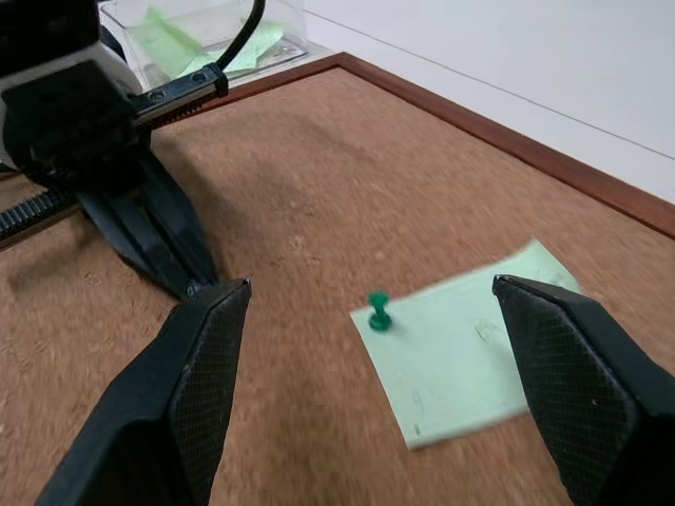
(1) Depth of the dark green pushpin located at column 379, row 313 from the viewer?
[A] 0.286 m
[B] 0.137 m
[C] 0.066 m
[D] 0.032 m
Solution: [B]
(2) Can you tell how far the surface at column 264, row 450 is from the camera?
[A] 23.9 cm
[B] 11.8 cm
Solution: [B]
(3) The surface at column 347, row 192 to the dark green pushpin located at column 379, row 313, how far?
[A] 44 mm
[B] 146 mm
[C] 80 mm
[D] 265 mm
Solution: [C]
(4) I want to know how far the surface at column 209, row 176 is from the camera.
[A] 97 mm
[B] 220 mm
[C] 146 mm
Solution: [B]
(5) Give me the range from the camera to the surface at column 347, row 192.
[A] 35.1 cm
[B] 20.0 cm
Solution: [B]
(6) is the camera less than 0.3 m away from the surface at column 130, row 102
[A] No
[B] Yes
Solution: [B]
